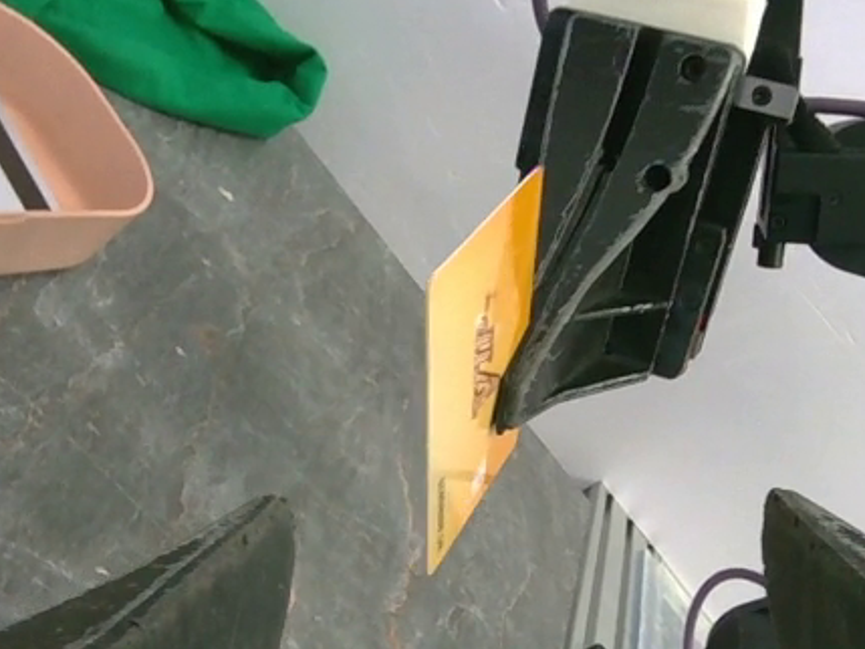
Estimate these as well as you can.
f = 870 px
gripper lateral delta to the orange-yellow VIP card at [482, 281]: 0.3 inches left.
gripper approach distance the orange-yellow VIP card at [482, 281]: 2.1 inches.
